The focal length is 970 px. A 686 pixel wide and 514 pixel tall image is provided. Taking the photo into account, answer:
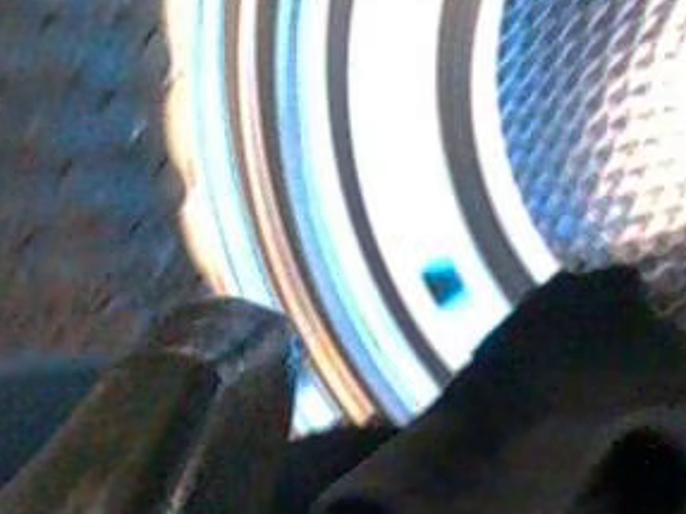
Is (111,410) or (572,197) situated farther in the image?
(572,197)

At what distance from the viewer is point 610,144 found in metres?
0.49

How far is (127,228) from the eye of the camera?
508 mm

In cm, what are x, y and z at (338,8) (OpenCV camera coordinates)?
(-0.1, -12.7, 51.3)

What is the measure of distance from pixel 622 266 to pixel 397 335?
125mm

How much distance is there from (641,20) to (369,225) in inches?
6.85

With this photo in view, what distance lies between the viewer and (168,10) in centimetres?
49.5

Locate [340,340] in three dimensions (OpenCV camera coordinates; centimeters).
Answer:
(0.0, 4.6, 52.6)

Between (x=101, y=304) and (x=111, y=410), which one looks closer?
(x=111, y=410)

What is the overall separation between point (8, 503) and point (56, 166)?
420mm

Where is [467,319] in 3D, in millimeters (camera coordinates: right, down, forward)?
(67, 34, 518)

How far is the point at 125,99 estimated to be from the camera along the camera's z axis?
1.636 ft

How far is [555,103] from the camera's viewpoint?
1.652 feet

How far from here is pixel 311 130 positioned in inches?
20.49

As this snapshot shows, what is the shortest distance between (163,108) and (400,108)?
12.2cm

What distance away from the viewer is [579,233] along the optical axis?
1.646ft

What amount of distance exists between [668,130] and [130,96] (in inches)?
10.54

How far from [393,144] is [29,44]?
0.596 feet

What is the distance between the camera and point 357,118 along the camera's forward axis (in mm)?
521

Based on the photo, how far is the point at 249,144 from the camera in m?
0.52

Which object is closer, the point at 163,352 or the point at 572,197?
the point at 163,352
